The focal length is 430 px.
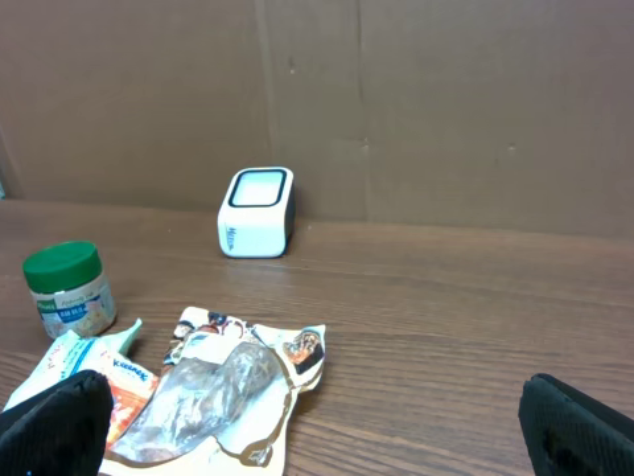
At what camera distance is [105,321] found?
438 mm

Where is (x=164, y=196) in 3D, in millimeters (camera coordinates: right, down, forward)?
(-281, -77, 788)

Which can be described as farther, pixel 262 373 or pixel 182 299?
pixel 182 299

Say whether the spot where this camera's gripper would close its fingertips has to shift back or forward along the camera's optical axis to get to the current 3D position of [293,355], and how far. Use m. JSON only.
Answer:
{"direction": "forward", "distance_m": 0.257}

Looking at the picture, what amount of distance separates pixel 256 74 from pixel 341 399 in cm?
47.5

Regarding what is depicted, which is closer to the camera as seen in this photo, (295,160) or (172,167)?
(295,160)

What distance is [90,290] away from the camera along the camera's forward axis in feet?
1.364

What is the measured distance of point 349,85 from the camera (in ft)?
1.907

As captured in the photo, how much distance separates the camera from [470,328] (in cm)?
40.3

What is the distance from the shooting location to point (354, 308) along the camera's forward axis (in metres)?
0.447

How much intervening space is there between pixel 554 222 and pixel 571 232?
0.025 meters

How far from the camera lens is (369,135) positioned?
60.2 centimetres

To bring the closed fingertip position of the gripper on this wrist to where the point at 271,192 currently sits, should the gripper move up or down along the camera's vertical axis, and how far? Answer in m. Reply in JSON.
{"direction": "up", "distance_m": 0.096}

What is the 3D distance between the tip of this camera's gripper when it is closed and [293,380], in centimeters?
25.3

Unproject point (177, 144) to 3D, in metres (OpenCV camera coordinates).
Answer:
(-0.237, -0.159, 0.728)

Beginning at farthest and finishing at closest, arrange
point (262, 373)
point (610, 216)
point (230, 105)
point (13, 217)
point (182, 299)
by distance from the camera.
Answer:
1. point (13, 217)
2. point (230, 105)
3. point (610, 216)
4. point (182, 299)
5. point (262, 373)

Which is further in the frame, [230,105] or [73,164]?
[73,164]

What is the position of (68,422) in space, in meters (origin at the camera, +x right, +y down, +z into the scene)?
(-0.047, 0.035, 0.080)

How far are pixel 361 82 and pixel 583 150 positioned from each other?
29.0cm

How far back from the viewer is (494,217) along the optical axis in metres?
0.590

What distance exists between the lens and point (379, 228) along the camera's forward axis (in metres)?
0.630

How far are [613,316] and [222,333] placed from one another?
1.196ft

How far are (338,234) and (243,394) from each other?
0.329m

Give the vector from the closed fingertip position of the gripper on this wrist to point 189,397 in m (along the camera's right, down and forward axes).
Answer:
(-0.094, 0.082, 0.219)

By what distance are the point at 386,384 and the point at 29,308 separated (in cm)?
42.3

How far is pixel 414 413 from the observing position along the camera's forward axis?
0.320 meters

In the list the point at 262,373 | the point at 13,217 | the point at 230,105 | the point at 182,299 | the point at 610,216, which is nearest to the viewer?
the point at 262,373
